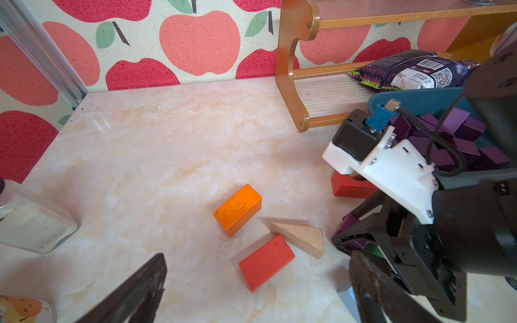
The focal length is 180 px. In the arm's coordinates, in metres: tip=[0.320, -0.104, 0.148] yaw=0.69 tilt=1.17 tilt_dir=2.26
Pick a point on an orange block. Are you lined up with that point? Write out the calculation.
Orange block: pixel (237, 209)
Going straight down, the gripper lands at: (256, 289)
Error right in the picture ≈ -0.023 m
Error up in the picture ≈ 0.077 m
Picture right, in the arm's axes = (cos(yaw), sin(yaw)) = (cos(0.69), sin(0.69)) = (0.771, 0.637)
Picture up, in the arm's axes = (-sin(yaw), cos(yaw)) = (-0.637, 0.771)
Move = error right · picture right + error up · picture up = -0.023 · (0.771, 0.637) + 0.077 · (-0.637, 0.771) = (-0.067, 0.045) m
Target = tip + move = (0.320, -0.104) + (-0.067, 0.045) = (0.253, -0.059) m
Distance to move = √((-0.067)² + 0.045²) = 0.081 m
Lined up (within 0.02 m)? 0.081 ≥ 0.02, so no
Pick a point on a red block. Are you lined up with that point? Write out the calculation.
Red block: pixel (266, 261)
Going straight down, the gripper lands at: (256, 289)
Error right in the picture ≈ 0.011 m
Error up in the picture ≈ 0.025 m
Picture right, in the arm's axes = (cos(yaw), sin(yaw)) = (cos(0.69), sin(0.69)) = (0.771, 0.637)
Picture up, in the arm's axes = (-sin(yaw), cos(yaw)) = (-0.637, 0.771)
Move = error right · picture right + error up · picture up = 0.011 · (0.771, 0.637) + 0.025 · (-0.637, 0.771) = (-0.007, 0.026) m
Target = tip + move = (0.320, -0.104) + (-0.007, 0.026) = (0.313, -0.078) m
Distance to move = √((-0.007)² + 0.026²) = 0.027 m
Lined up (within 0.02 m)? 0.027 ≥ 0.02, so no
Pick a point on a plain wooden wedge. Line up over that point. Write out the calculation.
Plain wooden wedge: pixel (300, 237)
Going straight down, the gripper lands at: (256, 289)
Error right in the picture ≈ 0.051 m
Error up in the picture ≈ 0.045 m
Picture right, in the arm's axes = (cos(yaw), sin(yaw)) = (cos(0.69), sin(0.69)) = (0.771, 0.637)
Picture up, in the arm's axes = (-sin(yaw), cos(yaw)) = (-0.637, 0.771)
Move = error right · picture right + error up · picture up = 0.051 · (0.771, 0.637) + 0.045 · (-0.637, 0.771) = (0.011, 0.067) m
Target = tip + move = (0.320, -0.104) + (0.011, 0.067) = (0.331, -0.037) m
Distance to move = √(0.011² + 0.067²) = 0.068 m
Lined up before the move (within 0.02 m)? 0.068 ≥ 0.02, so no
